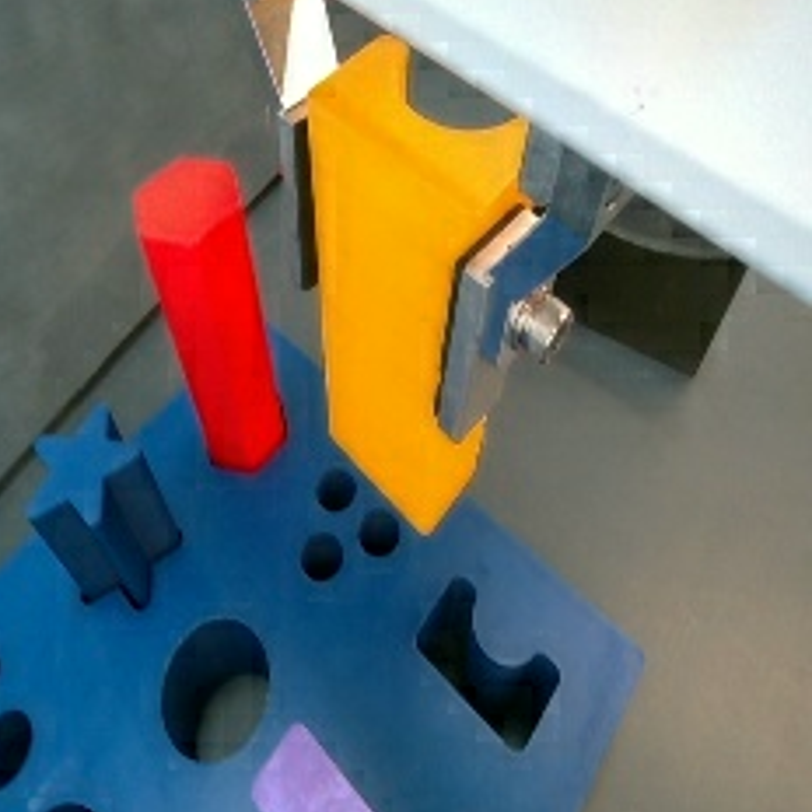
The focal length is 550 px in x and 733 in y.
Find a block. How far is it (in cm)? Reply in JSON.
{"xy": [190, 218], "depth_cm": 19.1}
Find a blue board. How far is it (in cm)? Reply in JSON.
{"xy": [351, 600], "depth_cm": 23.1}
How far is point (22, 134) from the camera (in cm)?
34.1
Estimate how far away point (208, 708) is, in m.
0.260
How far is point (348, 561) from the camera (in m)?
0.239
